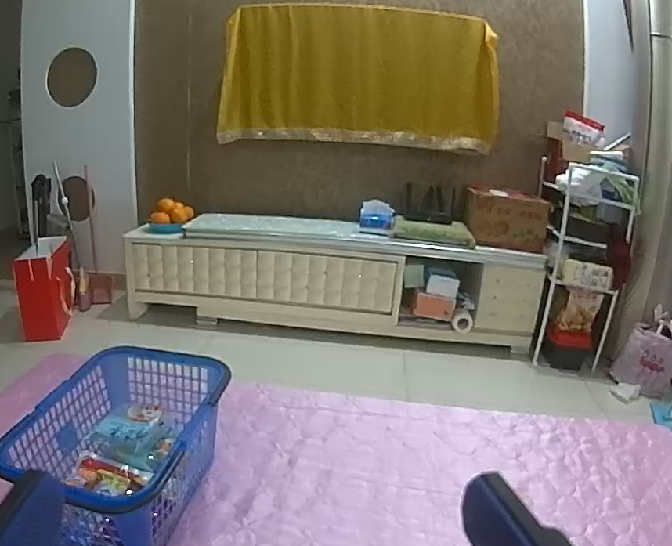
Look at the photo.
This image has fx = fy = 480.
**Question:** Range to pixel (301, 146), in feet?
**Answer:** 7 feet.

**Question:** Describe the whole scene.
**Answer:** This is a room with a long cream cabinet against a brown wall, where a yellow cloth hangs. A blue plastic basket holding packaged items rests on a pink quilted surface in the foreground. A cluttered white rack stands to the right, and a red bag is on the floor to the left.

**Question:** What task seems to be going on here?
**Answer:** The robot seems to be putting packaged items into a basket or taking them out, though one photo can't show which.

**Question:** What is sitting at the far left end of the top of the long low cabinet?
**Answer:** A pile of oranges in a blue dish

